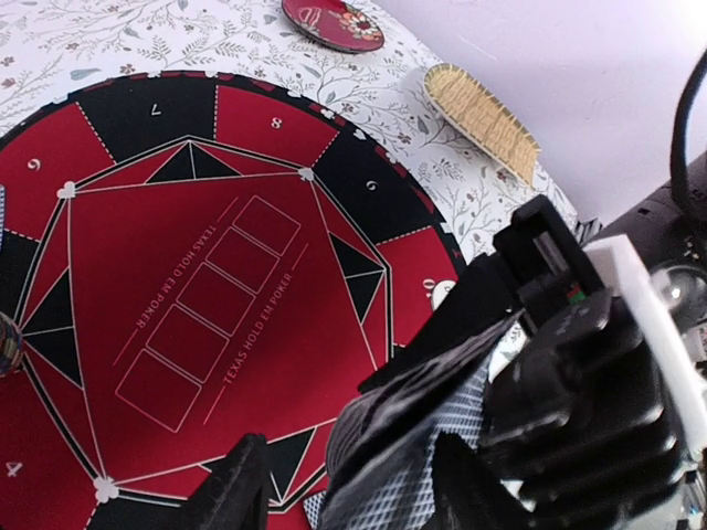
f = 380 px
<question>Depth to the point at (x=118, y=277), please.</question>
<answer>8.7 inches</answer>
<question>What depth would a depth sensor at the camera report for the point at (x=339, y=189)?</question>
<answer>13.3 inches</answer>
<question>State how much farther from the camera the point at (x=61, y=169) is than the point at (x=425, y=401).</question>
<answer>5.1 inches</answer>
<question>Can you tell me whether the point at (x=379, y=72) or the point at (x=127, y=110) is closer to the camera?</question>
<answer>the point at (x=127, y=110)</answer>
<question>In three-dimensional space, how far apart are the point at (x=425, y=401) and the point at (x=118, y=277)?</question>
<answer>8.5 inches</answer>
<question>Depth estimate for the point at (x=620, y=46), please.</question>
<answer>16.9 inches</answer>
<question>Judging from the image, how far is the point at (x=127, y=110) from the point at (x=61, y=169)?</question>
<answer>3.2 inches</answer>
